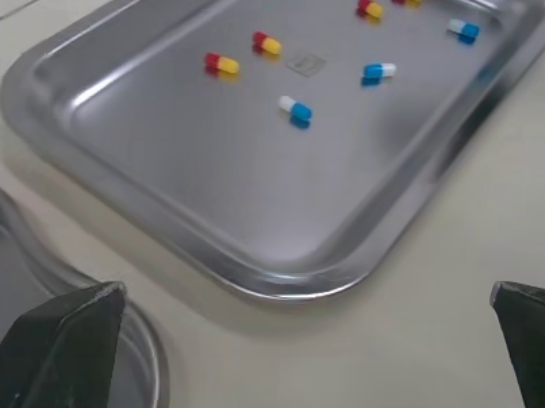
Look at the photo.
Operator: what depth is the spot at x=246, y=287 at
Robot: ~19.5 cm
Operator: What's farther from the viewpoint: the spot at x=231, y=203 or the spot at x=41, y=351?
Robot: the spot at x=231, y=203
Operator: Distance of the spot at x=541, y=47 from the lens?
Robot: ~30.7 cm
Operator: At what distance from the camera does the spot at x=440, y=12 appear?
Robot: ~36.7 cm
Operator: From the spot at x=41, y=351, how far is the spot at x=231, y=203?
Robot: ~18.7 cm
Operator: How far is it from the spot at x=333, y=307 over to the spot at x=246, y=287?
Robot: ~4.5 cm
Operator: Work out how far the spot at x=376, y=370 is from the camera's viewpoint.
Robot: ~20.4 cm
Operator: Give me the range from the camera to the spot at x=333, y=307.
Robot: ~22.1 cm
